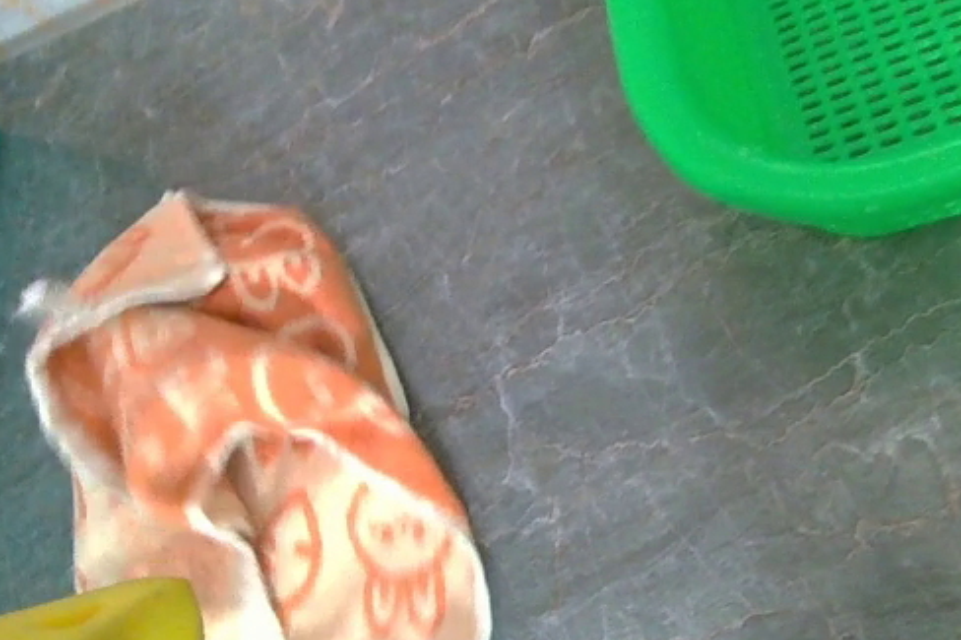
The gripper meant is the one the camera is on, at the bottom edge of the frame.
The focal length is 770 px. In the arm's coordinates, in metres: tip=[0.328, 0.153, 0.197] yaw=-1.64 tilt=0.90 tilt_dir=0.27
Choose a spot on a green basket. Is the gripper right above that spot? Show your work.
Green basket: at (871, 42)
Spot straight below the gripper: (799, 616)
Gap right in the image ≈ 0.051 m
Gap up in the image ≈ 0.208 m
Image right, in the arm's axes = (cos(yaw), sin(yaw)) = (cos(-1.64), sin(-1.64)) = (-0.069, -0.998)
Image up, in the arm's axes = (-sin(yaw), cos(yaw)) = (0.998, -0.069)
Move = gap right · image right + gap up · image up = 0.051 · (-0.069, -0.998) + 0.208 · (0.998, -0.069) = (0.204, -0.065) m
New position = tip + move = (0.328, 0.153) + (0.204, -0.065) = (0.532, 0.088) m
Length of the move = √(0.204² + (-0.065)²) = 0.214 m
Lined up (within 0.02 m)? 0.214 ≥ 0.02, so no
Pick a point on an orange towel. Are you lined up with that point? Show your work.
Orange towel: at (223, 406)
Spot straight below the gripper: (799, 616)
Gap right in the image ≈ -0.206 m
Gap up in the image ≈ 0.078 m
Image right, in the arm's axes = (cos(yaw), sin(yaw)) = (cos(-1.64), sin(-1.64)) = (-0.069, -0.998)
Image up, in the arm's axes = (-sin(yaw), cos(yaw)) = (0.998, -0.069)
Move = gap right · image right + gap up · image up = -0.206 · (-0.069, -0.998) + 0.078 · (0.998, -0.069) = (0.092, 0.200) m
New position = tip + move = (0.328, 0.153) + (0.092, 0.200) = (0.420, 0.353) m
Length of the move = √(0.092² + 0.200²) = 0.220 m
Lined up (within 0.02 m)? 0.220 ≥ 0.02, so no
